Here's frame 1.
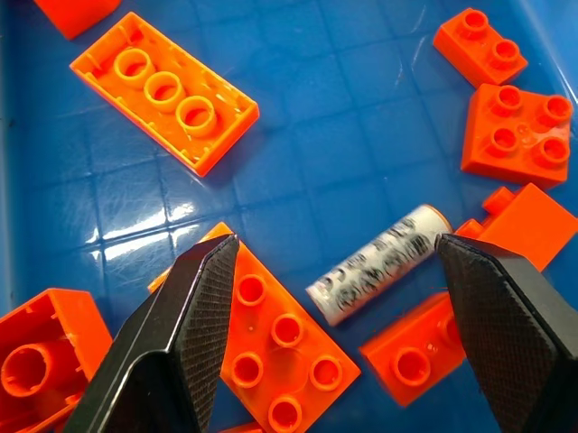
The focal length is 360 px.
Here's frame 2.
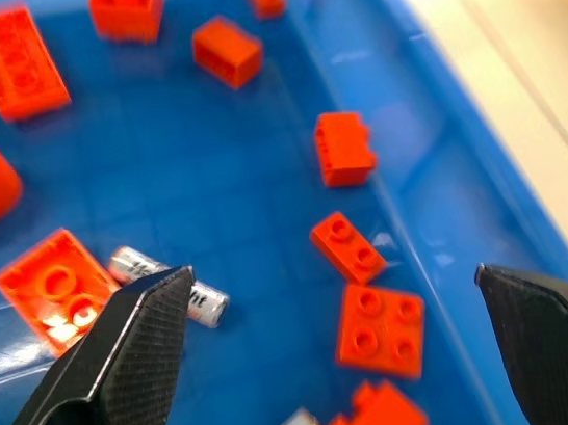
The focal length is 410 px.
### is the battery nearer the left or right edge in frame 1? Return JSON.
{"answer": "right"}

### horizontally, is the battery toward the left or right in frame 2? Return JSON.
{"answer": "left"}

